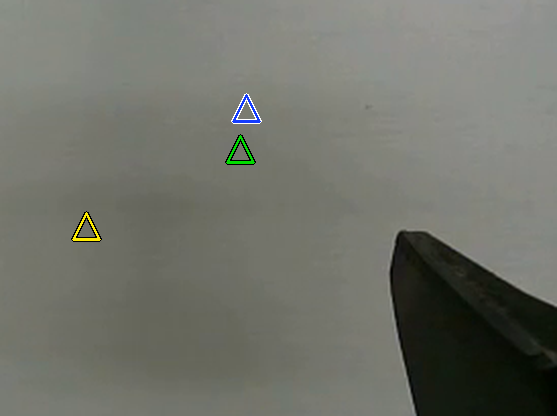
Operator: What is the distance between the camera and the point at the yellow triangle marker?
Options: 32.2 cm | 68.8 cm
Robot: 32.2 cm
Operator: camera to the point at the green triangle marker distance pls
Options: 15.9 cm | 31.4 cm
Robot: 31.4 cm
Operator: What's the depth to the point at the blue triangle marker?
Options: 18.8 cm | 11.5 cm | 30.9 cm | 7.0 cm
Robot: 30.9 cm
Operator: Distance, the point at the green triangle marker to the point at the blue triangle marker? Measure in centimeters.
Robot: 1.6 cm.
